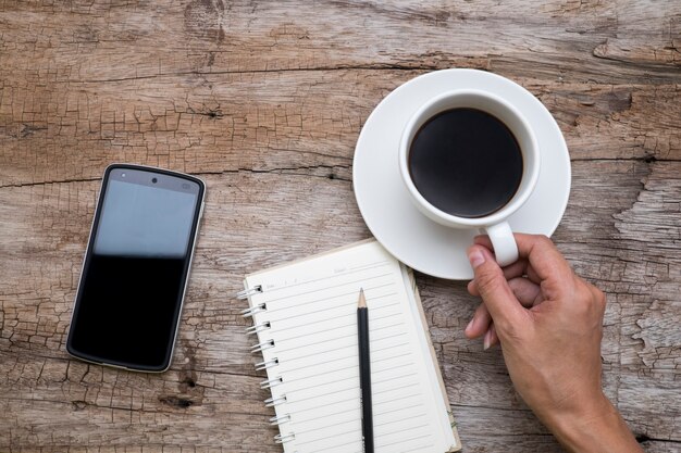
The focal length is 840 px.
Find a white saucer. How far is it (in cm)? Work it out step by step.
Pixel: (396, 200)
Opposite edges: (357, 202), (564, 141)
Span in pixels = √((564 - 357)² + (202 - 141)²) = 216 px
Physical span ≈ 14.5 cm
Distance from the camera = focal length × physical span / span in pixels = 840 × 14.5 / 216 = 56.4 cm
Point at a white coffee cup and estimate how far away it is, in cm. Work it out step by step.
Pixel: (528, 172)
Opposite edges: (452, 91), (510, 263)
Span in pixels = √((510 - 452)² + (263 - 91)²) = 182 px
Physical span ≈ 11.3 cm
Distance from the camera = focal length × physical span / span in pixels = 840 × 11.3 / 182 = 52.2 cm
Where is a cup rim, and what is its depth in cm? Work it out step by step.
Pixel: (435, 210)
Opposite edges: (407, 122), (522, 204)
Span in pixels = √((522 - 407)² + (204 - 122)²) = 141 px
Physical span ≈ 8.8 cm
Distance from the camera = focal length × physical span / span in pixels = 840 × 8.8 / 141 = 52.4 cm
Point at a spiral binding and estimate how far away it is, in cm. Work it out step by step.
Pixel: (268, 362)
Opposite edges: (248, 288), (285, 442)
Span in pixels = √((285 - 248)² + (442 - 288)²) = 158 px
Physical span ≈ 11.1 cm
Distance from the camera = focal length × physical span / span in pixels = 840 × 11.1 / 158 = 59.0 cm
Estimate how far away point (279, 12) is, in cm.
60.8
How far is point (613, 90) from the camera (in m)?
0.603
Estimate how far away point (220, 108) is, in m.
0.608
